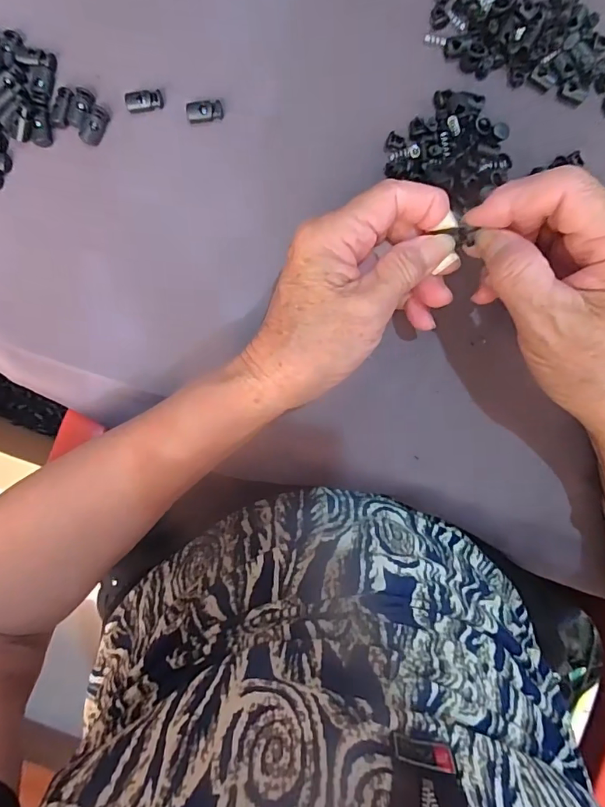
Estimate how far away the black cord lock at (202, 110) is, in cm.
27.0
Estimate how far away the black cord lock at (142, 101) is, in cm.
27.0
